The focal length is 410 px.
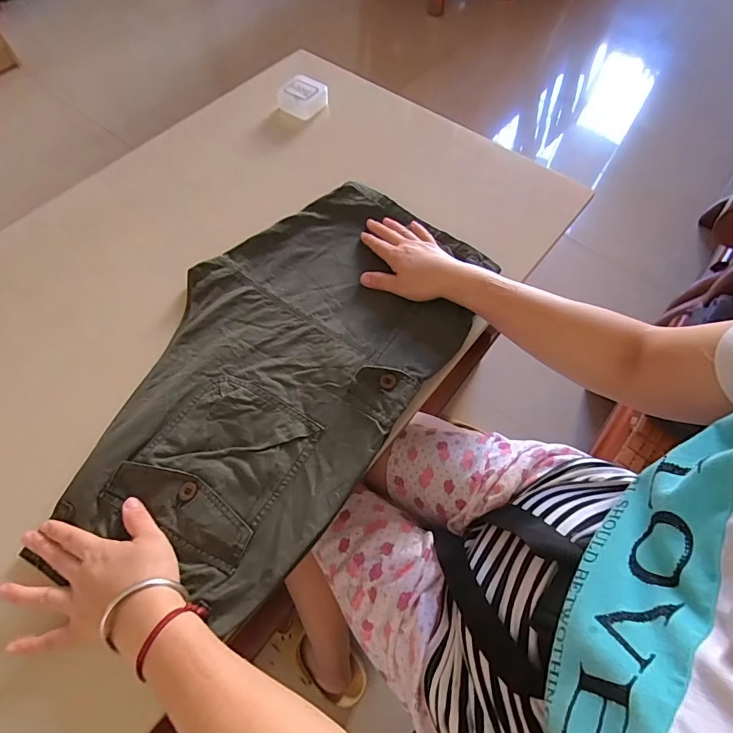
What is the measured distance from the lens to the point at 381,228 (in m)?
0.549

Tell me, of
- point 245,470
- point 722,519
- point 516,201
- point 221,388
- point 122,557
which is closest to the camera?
point 722,519

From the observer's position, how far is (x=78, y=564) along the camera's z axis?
35.8 centimetres

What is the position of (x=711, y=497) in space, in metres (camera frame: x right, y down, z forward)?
(0.193, 0.074, 0.232)

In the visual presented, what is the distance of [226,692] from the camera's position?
0.273 m

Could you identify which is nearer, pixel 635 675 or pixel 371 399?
pixel 635 675

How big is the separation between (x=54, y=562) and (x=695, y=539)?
19.08 inches

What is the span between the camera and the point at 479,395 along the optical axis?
1008mm

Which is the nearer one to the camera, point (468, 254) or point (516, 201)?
point (468, 254)

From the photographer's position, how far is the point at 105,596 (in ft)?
1.103

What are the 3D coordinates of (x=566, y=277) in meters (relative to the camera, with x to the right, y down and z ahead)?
(0.595, -0.264, 1.233)

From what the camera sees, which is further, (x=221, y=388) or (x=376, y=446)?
(x=221, y=388)

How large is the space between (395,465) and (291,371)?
18.8 centimetres

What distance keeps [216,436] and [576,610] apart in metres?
0.342

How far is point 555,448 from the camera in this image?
48.9 cm

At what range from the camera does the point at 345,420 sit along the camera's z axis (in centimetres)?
42.5

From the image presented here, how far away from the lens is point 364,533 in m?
0.477

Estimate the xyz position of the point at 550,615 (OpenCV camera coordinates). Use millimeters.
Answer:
(124, 167, 279)

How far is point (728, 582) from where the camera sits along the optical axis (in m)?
0.198

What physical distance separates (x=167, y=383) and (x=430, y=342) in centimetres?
29.3

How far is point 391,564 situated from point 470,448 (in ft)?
0.542

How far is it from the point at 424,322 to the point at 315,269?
16.5cm

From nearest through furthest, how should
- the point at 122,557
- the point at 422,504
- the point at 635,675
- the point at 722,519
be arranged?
the point at 635,675 < the point at 722,519 < the point at 122,557 < the point at 422,504
